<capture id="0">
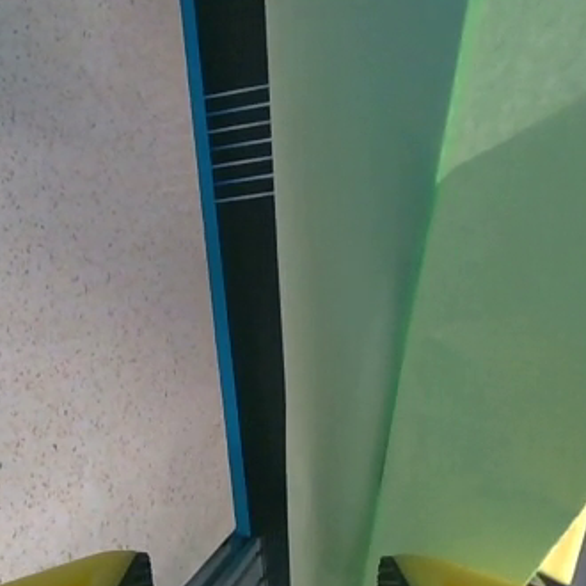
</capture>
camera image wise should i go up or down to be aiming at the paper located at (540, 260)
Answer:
Up
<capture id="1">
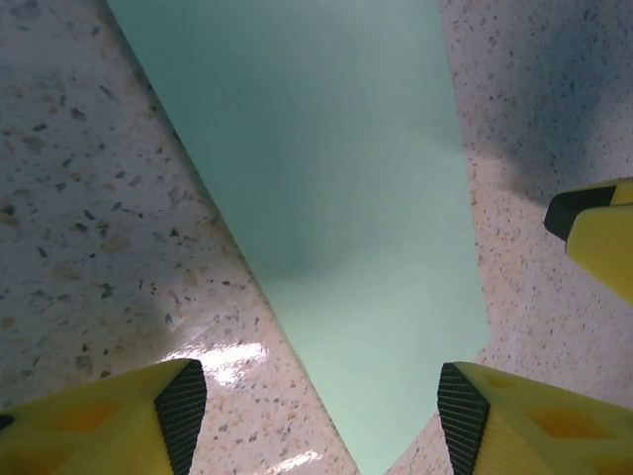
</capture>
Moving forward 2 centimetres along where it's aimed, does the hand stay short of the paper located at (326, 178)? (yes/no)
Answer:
Yes
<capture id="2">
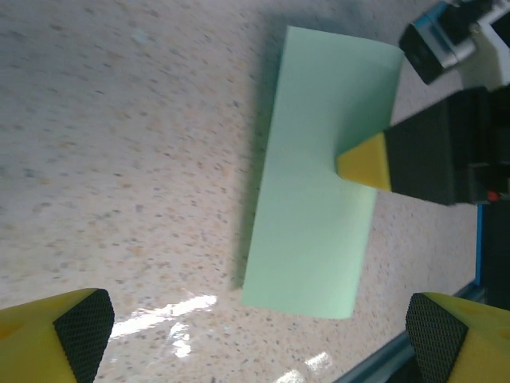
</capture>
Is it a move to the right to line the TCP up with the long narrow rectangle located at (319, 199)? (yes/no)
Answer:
Yes
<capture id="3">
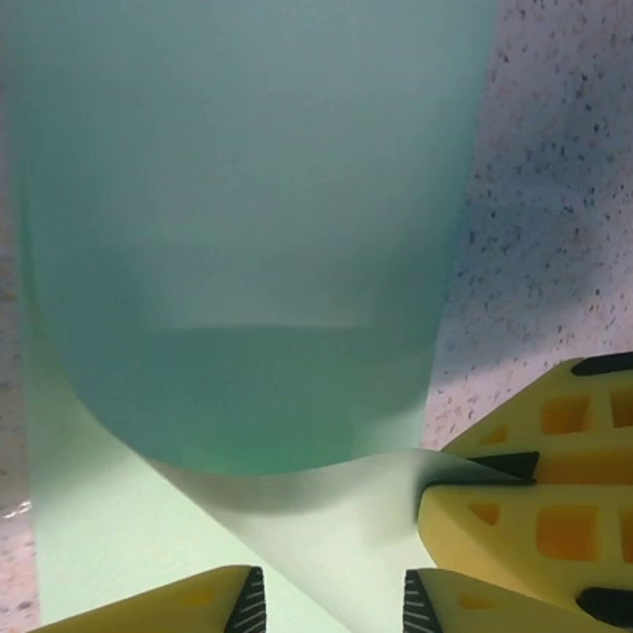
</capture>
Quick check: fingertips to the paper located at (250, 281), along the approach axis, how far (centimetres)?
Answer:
Approximately 4.3 centimetres
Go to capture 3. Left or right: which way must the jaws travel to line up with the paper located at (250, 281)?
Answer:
Left
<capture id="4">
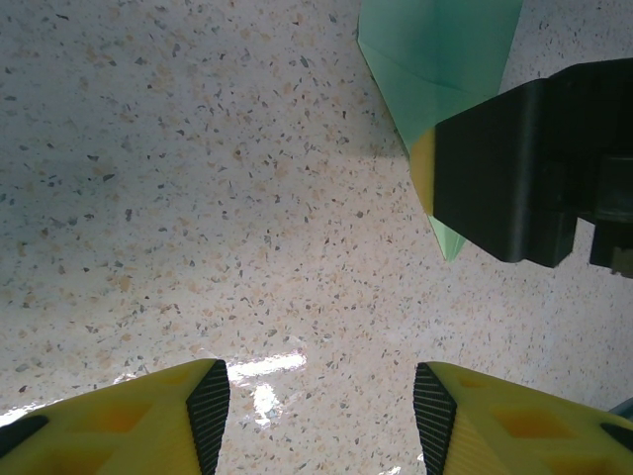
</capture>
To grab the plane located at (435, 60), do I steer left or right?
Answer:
Right
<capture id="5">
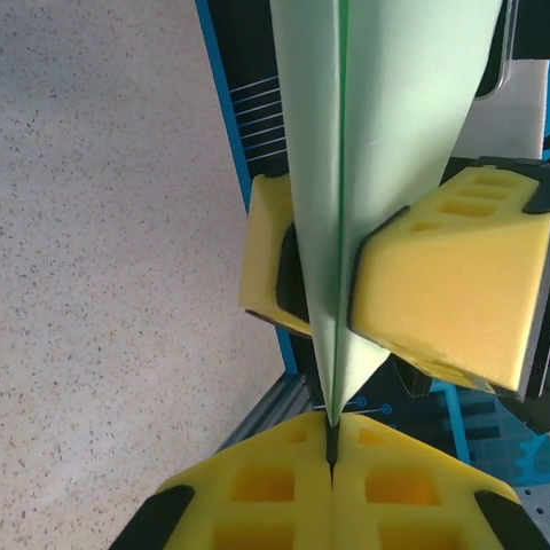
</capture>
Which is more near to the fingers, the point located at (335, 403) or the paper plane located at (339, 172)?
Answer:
The point
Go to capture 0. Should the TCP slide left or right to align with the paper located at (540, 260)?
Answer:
Right
